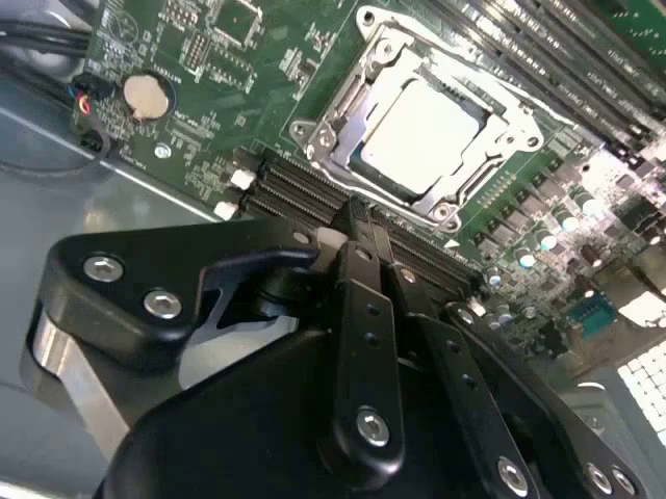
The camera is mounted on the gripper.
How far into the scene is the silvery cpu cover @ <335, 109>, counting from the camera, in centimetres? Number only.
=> 17.1
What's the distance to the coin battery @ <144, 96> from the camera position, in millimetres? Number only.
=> 171
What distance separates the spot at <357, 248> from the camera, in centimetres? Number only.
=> 12.2
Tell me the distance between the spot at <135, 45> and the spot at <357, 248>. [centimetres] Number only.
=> 12.6
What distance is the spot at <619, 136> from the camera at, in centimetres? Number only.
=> 17.4
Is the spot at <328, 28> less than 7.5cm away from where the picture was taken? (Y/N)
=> N
